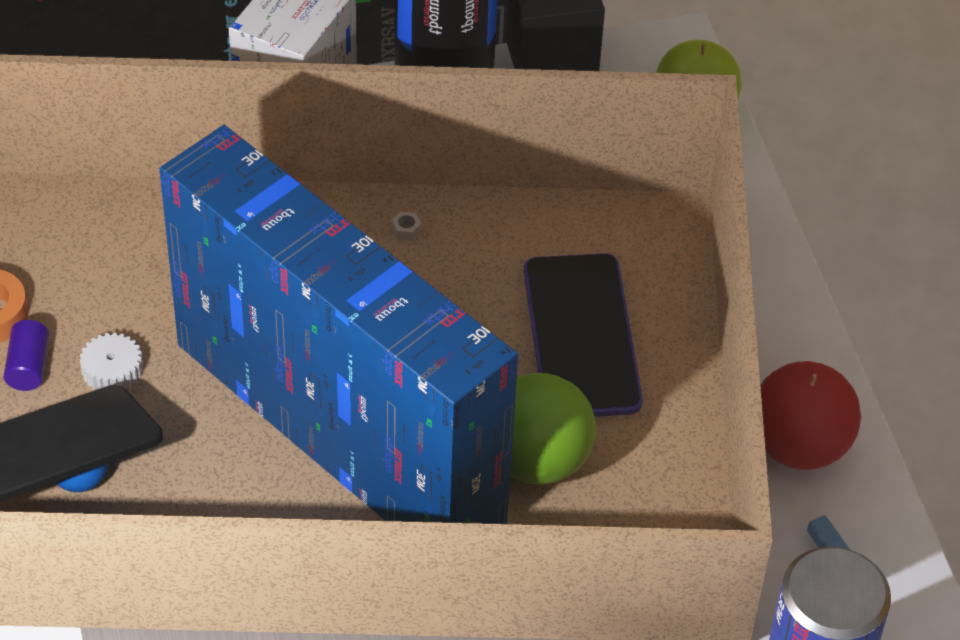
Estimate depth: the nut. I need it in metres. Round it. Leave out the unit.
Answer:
1.8
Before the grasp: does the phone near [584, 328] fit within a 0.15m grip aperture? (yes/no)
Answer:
yes
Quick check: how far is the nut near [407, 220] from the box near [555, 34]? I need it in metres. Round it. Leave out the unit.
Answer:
0.2
